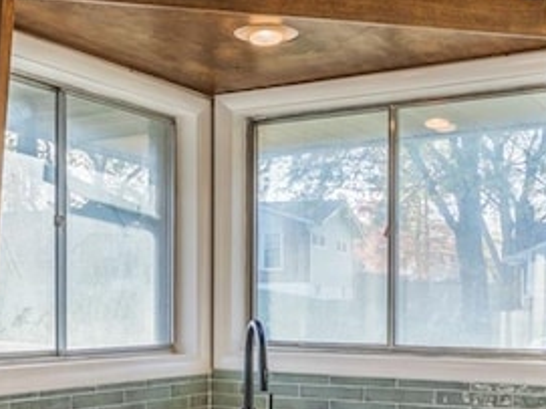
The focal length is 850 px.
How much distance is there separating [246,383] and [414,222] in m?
0.81

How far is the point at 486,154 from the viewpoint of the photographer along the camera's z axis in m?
2.78

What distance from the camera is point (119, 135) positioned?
2912 millimetres

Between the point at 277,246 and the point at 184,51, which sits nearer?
the point at 184,51

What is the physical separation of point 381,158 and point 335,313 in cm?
56

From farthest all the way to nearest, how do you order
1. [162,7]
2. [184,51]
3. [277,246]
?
[277,246]
[184,51]
[162,7]

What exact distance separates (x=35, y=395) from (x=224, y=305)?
866 millimetres

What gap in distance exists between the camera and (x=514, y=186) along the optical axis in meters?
2.72

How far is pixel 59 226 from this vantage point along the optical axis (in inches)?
103

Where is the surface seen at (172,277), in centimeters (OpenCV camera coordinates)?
(-37, 27, 309)

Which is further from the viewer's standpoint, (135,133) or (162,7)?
(135,133)

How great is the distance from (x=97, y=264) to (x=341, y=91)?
1.00 meters

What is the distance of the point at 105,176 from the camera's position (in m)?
2.85

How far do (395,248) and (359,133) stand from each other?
1.41 ft

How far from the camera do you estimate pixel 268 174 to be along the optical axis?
3147 mm

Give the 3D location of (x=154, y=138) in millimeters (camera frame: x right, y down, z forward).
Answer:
(-424, -233, 3066)

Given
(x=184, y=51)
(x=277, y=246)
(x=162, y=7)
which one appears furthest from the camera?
(x=277, y=246)

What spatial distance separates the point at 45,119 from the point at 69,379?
789 mm

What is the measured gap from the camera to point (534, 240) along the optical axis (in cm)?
268

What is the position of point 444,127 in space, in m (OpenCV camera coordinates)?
(0.57, -0.25, 2.86)

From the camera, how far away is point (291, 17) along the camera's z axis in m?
2.29

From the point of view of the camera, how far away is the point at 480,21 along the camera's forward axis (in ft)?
7.85
